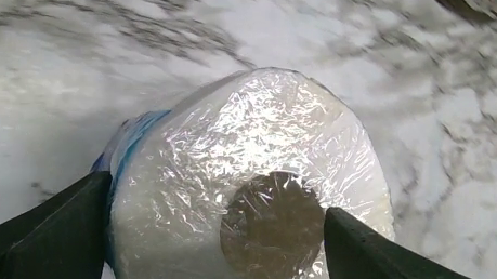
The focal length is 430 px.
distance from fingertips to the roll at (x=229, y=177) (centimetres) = 2
